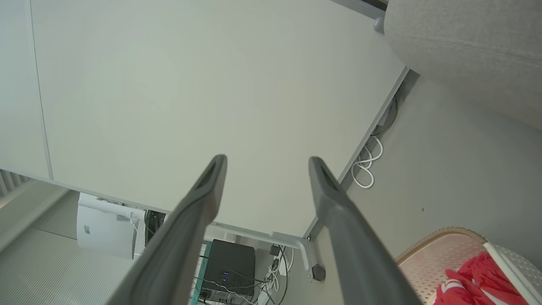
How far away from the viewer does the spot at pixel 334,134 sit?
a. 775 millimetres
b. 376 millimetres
a
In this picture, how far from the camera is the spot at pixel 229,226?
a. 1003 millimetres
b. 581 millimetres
a
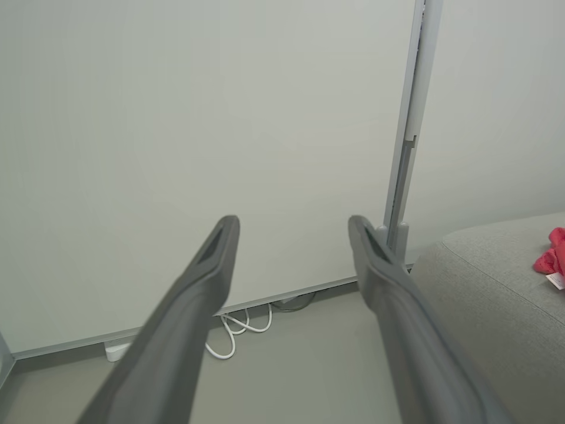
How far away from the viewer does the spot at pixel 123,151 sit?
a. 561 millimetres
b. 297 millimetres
a
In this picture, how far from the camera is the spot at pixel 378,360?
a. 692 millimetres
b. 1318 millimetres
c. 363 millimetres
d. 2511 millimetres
a
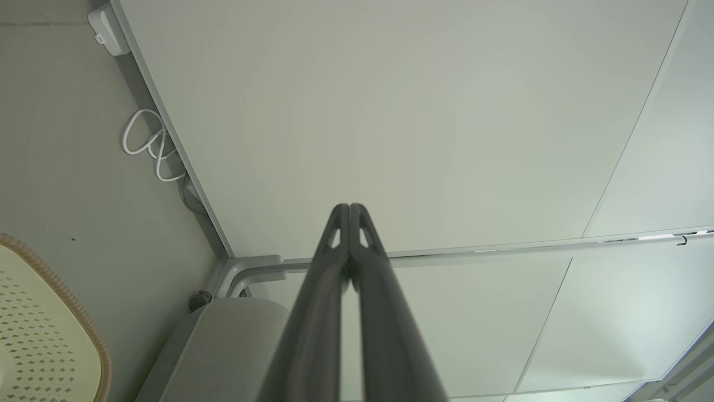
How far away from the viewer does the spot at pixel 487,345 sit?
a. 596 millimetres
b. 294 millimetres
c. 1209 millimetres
c
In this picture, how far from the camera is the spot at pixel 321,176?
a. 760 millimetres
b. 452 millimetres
a
